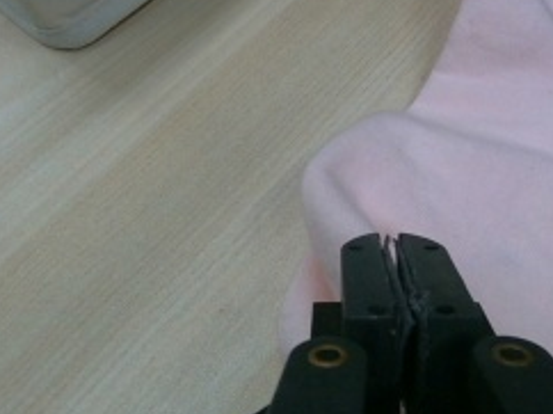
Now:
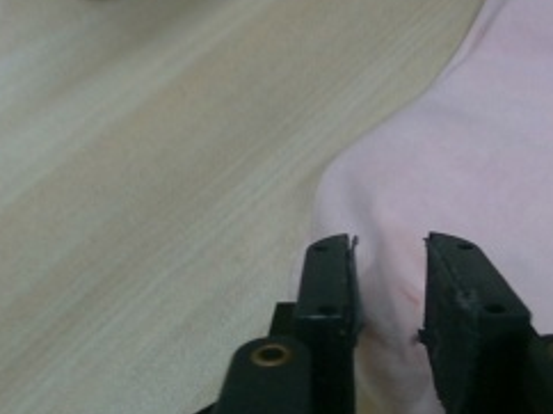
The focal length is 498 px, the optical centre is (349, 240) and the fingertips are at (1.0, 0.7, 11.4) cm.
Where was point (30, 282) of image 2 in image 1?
[21, 346]
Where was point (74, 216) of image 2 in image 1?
[60, 277]
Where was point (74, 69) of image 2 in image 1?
[53, 127]
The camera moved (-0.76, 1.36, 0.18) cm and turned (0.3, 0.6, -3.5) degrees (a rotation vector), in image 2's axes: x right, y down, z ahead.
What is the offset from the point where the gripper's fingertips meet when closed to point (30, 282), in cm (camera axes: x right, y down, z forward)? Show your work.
Same point in image 1: (21, 346)
Lens distortion: small
With the camera's turn undone = (21, 346) rotated by (-0.3, -0.6, 3.5) degrees = (7, 329)
Disparity in y = 329 − 282 = 47 px
Pixels from centre = 329 − 240 = 89 px
Depth = (focal length × move down − pixels from centre × move ahead) ÷ disparity = (498 × 1.36 − 89 × 0.18) ÷ 47 = (677.28 − 16.02) ÷ 47 = 661.26 ÷ 47 = 14.1 cm
Right of the camera = (x − centre x) × depth ÷ focal length = (30 − 349) × 14.1 ÷ 498 = -9.0 cm
Down from the camera = (y − centre y) × depth ÷ focal length = (282 − 240) × 14.1 ÷ 498 = 1.2 cm
Offset = (right, down, depth) − fingertips = (-9.0, 1.2, 14.1) − (1.0, 0.7, 11.4) = (-10.0, 0.5, 2.7) cm
Would closing now pinch that exact spot? no
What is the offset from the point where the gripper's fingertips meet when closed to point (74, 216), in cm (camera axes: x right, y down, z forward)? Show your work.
Same point in image 1: (60, 277)
Lens distortion: small
With the camera's turn undone = (60, 277) rotated by (-0.3, -0.6, 3.5) degrees = (51, 262)
Disparity in y = 262 − 216 = 46 px
Pixels from centre = 262 − 240 = 22 px
Depth = (focal length × move down − pixels from centre × move ahead) ÷ disparity = (498 × 1.36 − 22 × 0.18) ÷ 46 = (677.28 − 3.96) ÷ 46 = 673.32 ÷ 46 = 14.6 cm
Right of the camera = (x − centre x) × depth ÷ focal length = (74 − 349) × 14.6 ÷ 498 = -8.1 cm
Down from the camera = (y − centre y) × depth ÷ focal length = (216 − 240) × 14.6 ÷ 498 = -0.7 cm
Offset = (right, down, depth) − fingertips = (-8.1, -0.7, 14.6) − (1.0, 0.7, 11.4) = (-9.1, -1.4, 3.2) cm
Would closing now pinch that exact spot? no
